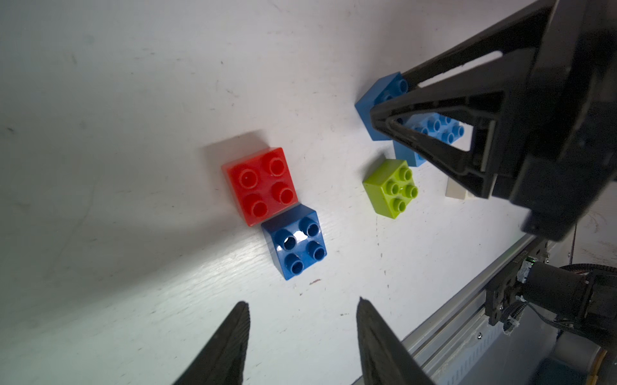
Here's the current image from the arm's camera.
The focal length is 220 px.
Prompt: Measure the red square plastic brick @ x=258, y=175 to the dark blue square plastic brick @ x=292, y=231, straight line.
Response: 3.7 centimetres

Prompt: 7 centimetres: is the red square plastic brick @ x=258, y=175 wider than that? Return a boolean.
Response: false

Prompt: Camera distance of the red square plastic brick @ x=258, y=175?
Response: 11.0 centimetres

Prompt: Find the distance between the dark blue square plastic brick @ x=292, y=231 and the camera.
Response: 12.5 centimetres

